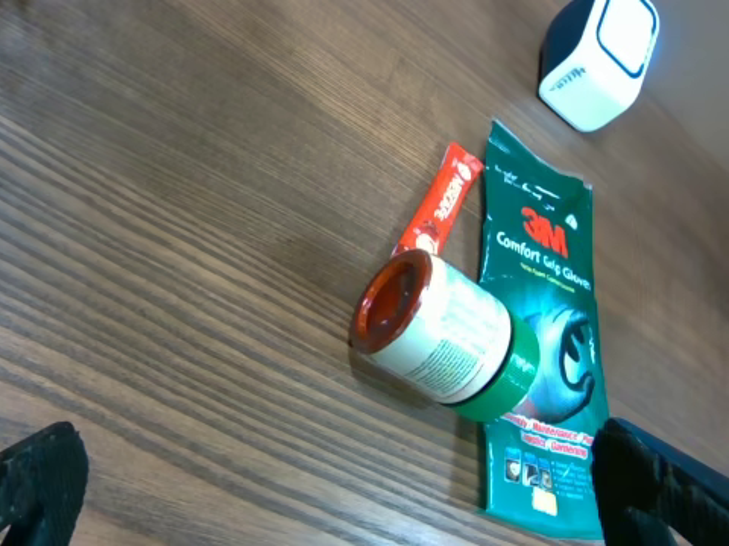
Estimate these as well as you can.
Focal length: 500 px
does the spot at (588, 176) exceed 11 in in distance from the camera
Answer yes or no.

Yes.

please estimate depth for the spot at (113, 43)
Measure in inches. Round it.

10 in.

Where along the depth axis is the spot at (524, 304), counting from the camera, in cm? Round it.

36 cm.

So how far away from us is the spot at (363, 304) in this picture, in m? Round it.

0.28 m.

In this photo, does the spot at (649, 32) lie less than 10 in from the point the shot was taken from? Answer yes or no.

No.

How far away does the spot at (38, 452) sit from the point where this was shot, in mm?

78 mm.

